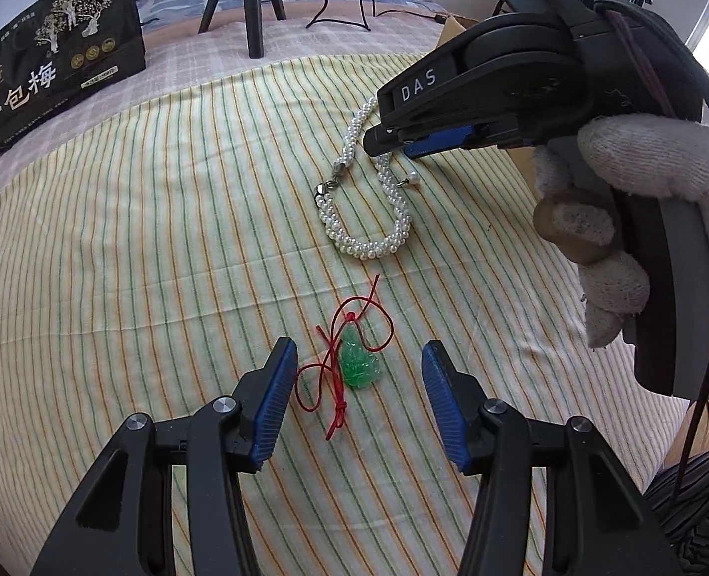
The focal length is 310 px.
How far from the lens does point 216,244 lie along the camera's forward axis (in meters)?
0.147

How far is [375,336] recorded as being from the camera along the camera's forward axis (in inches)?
5.62

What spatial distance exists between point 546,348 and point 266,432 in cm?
16.0

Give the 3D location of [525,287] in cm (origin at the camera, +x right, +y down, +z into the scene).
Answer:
(10.6, 0.1, 17.0)

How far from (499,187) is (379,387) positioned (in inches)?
6.52

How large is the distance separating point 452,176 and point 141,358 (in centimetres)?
21.6

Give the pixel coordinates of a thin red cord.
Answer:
(334,352)

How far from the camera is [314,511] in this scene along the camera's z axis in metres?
0.107

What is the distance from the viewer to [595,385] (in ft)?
0.493

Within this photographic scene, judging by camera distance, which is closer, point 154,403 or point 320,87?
point 154,403

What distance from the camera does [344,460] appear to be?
0.119 meters

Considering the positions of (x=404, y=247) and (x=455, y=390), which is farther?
(x=404, y=247)

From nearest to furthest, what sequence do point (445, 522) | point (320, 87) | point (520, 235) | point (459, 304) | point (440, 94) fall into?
1. point (440, 94)
2. point (445, 522)
3. point (459, 304)
4. point (520, 235)
5. point (320, 87)

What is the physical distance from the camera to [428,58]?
78mm

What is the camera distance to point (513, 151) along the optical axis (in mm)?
213

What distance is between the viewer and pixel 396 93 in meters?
0.102

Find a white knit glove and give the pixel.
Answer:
(654, 162)

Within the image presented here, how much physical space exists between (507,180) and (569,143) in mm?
135

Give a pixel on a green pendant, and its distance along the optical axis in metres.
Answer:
(357,365), 0.133 metres

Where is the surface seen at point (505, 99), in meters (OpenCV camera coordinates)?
(0.048, -0.058, 0.075)
